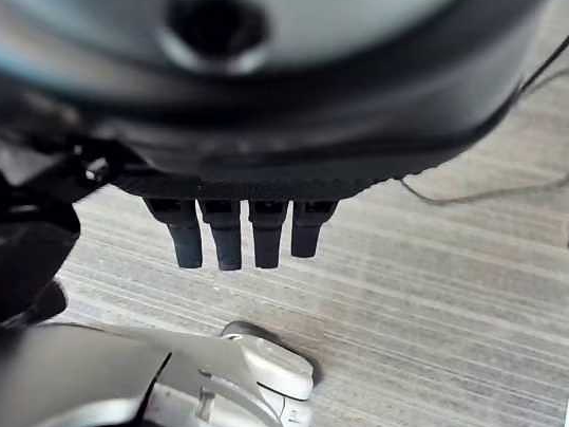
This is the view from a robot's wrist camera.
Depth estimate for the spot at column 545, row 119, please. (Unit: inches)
26.7 inches
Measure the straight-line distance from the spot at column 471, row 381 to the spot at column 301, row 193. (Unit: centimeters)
63.1 centimeters
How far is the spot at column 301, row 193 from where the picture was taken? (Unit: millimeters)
82 millimeters
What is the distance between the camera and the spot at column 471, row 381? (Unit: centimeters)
55.0 centimeters
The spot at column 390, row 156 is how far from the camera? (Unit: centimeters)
6.7 centimeters
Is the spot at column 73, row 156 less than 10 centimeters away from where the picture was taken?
Yes
